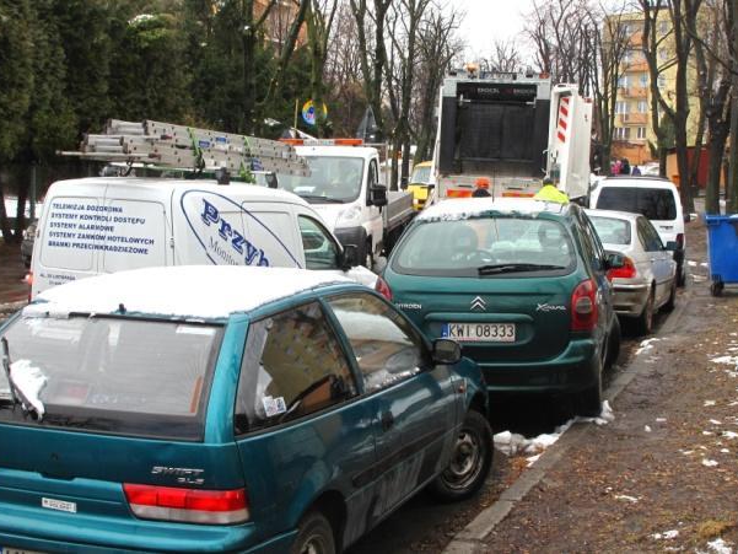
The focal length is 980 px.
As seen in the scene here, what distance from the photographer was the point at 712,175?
2865 centimetres

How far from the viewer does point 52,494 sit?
3.72 metres

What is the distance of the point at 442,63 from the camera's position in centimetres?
4402

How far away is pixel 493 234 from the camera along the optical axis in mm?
8204

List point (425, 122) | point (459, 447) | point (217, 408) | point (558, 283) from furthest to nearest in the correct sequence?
point (425, 122) → point (558, 283) → point (459, 447) → point (217, 408)

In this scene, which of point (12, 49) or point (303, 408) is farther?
point (12, 49)

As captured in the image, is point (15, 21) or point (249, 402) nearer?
point (249, 402)

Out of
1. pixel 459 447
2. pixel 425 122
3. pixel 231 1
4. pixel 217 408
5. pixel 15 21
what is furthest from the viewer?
pixel 425 122

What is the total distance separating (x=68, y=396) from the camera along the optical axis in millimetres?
3923

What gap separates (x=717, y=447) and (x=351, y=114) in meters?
43.7

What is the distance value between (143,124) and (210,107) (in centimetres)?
2215

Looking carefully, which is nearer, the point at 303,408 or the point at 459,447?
the point at 303,408

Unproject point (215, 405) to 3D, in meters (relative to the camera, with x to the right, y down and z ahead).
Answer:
(-0.58, 0.49, 3.72)

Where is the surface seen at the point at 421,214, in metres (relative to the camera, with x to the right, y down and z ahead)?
(0.47, -0.56, 8.71)

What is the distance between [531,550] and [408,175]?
3374 cm

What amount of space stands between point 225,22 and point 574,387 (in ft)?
83.2

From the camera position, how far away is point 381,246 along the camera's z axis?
17077 mm

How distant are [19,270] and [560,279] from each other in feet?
44.4

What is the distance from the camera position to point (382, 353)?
16.8ft

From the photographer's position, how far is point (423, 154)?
4272cm

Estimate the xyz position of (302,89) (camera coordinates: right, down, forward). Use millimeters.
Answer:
(-2459, -6975, 36479)

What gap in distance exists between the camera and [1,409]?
3939 mm

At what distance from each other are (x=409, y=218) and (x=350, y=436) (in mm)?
15956
